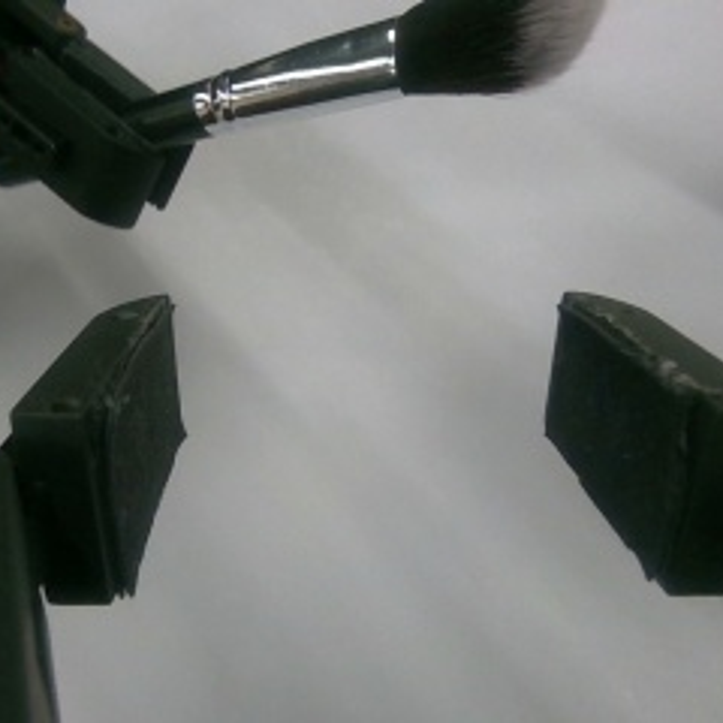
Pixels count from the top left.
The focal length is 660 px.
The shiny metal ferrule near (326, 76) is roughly twelve millimetres across.
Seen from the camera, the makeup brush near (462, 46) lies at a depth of one hundred fourteen millimetres.
